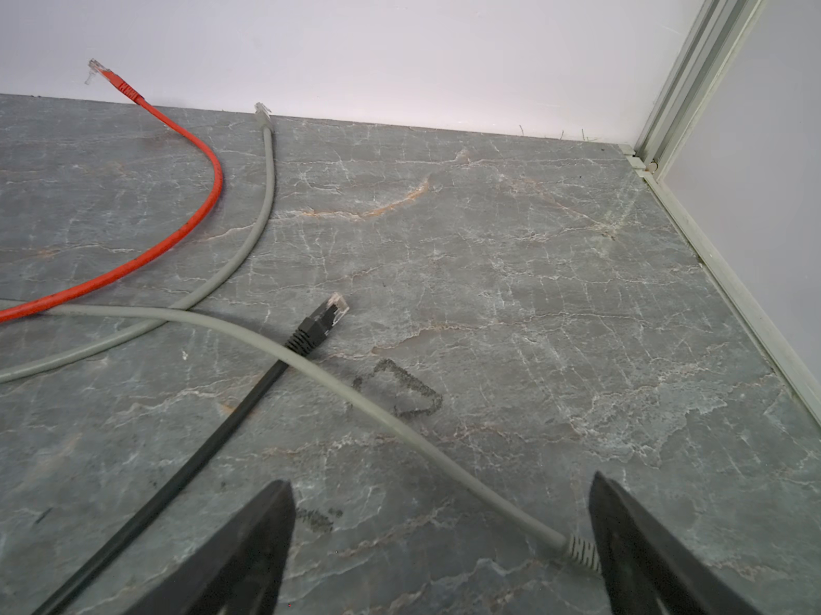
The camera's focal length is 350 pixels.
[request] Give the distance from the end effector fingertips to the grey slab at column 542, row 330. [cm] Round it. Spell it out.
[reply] Fifteen centimetres
